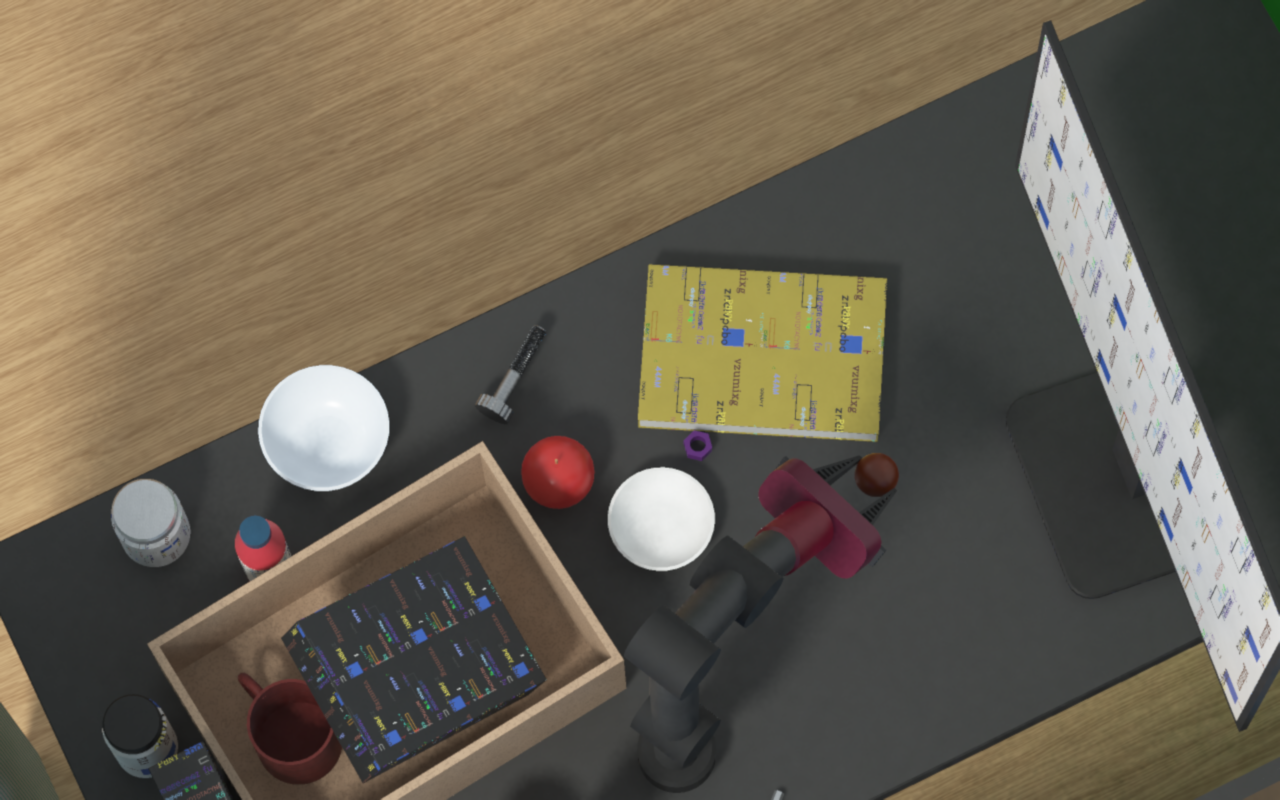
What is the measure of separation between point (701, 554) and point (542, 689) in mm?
210

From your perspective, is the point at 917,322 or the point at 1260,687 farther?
the point at 917,322

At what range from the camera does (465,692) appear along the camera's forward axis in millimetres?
4034

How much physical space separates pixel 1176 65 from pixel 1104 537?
516 millimetres

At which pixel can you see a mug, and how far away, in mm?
(290, 731), 4135 mm

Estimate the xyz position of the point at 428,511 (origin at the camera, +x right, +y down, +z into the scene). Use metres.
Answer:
(-0.210, 0.111, 4.173)

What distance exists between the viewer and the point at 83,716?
4.15 m

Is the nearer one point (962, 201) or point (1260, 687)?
point (1260, 687)

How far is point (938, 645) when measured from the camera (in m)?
4.16

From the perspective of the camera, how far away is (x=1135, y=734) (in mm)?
4989

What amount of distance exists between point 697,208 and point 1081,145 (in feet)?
4.66

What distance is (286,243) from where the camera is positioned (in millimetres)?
5189

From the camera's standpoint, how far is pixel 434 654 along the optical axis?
13.241 feet

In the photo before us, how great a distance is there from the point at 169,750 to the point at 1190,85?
124.7 cm

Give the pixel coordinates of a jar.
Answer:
[138,734]

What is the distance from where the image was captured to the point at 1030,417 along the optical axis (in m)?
4.21

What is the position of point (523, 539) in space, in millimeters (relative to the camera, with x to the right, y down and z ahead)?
(-116, 139, 4170)

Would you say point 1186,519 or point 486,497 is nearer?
point 1186,519

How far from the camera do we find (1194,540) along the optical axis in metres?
3.90
